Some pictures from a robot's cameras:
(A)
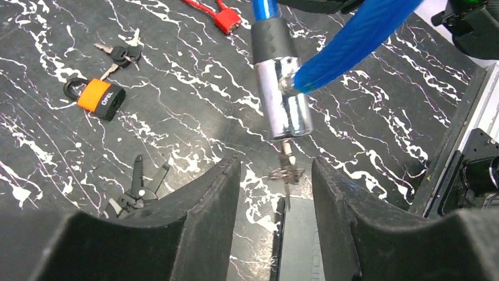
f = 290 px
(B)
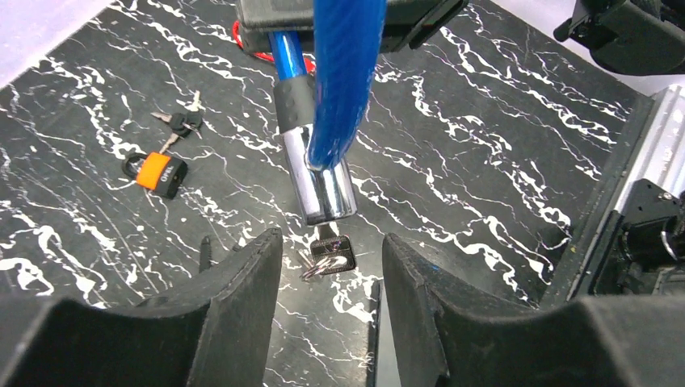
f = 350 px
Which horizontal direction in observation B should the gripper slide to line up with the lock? Left
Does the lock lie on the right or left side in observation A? Left
